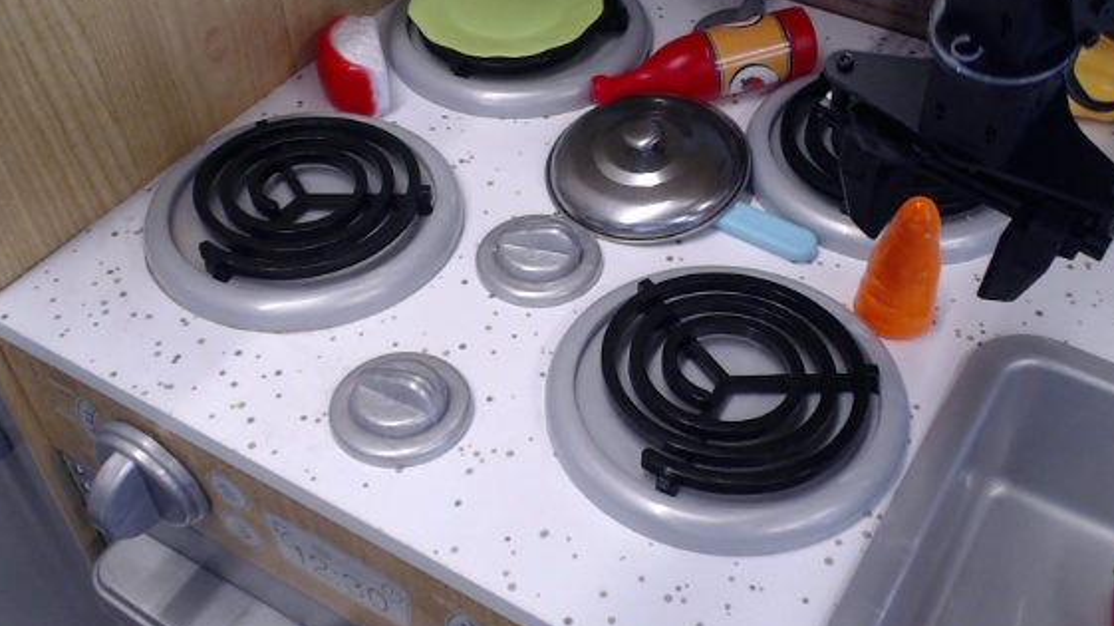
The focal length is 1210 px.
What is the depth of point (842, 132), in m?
0.390
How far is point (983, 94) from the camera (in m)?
0.338
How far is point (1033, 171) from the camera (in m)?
0.358
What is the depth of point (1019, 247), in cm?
37.6
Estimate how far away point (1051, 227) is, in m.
0.365
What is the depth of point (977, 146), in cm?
35.6
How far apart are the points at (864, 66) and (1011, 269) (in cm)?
8.0
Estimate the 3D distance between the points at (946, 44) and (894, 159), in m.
0.097
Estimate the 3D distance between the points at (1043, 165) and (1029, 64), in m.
0.047
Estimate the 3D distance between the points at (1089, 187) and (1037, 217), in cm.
1.9
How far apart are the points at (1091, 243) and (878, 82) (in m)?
0.081
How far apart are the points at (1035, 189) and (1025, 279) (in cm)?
3.0
